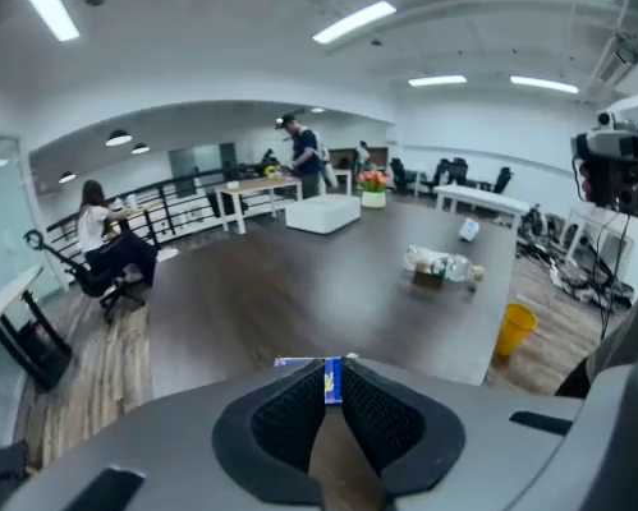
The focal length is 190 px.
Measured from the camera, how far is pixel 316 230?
2.243 ft

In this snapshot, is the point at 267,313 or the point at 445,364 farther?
the point at 267,313

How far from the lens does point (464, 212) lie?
3.561 m

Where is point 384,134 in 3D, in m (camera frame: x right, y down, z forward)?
(1.872, -3.616, 5.088)

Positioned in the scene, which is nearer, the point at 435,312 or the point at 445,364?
the point at 445,364

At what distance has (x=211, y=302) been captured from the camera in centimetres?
37.7

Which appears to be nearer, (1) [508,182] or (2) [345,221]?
(2) [345,221]

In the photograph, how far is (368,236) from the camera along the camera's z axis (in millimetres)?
632

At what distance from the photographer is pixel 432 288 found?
0.363 m

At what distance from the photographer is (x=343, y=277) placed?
1.400 feet

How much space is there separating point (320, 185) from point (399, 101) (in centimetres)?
465.0

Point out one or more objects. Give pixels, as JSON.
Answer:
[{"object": "yellow cup", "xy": [517, 326]}, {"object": "packet", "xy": [330, 381]}]

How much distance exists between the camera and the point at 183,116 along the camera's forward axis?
4108 mm

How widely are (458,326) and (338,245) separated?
0.390 m

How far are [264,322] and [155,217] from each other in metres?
4.105

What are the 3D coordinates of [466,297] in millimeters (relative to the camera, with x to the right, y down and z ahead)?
(295, 82, 324)

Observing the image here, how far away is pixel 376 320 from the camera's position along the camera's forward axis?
30.4cm

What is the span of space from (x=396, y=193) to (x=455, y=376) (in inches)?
233.56
